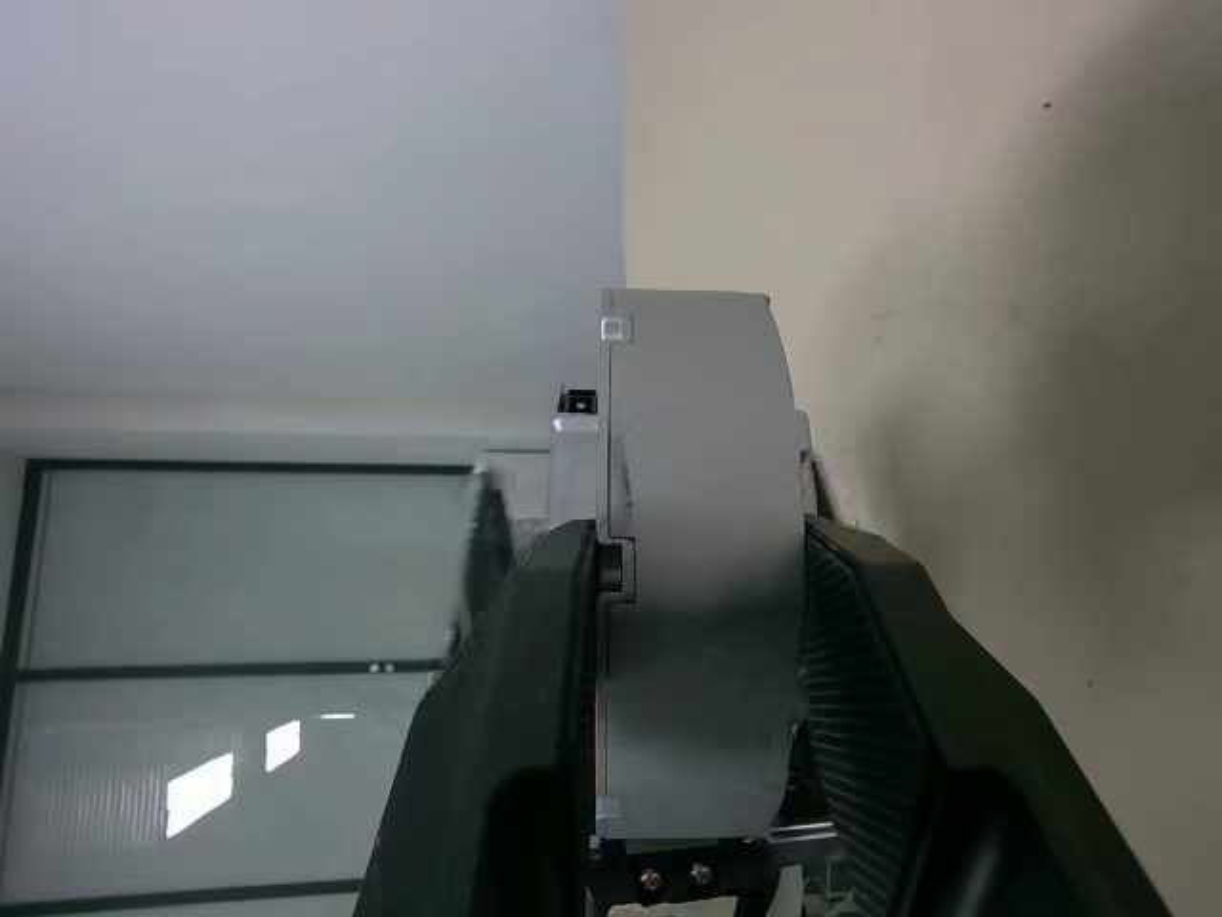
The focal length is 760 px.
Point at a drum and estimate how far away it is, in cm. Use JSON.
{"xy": [697, 537], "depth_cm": 8.7}
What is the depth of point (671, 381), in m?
0.10
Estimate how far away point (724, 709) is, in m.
0.09
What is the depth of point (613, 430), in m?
0.10
